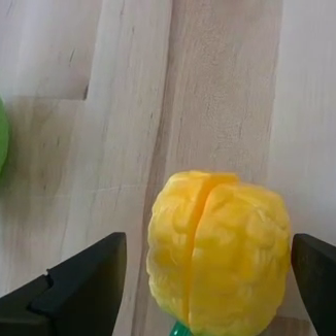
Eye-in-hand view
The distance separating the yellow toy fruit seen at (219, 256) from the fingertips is 0.5 inches.
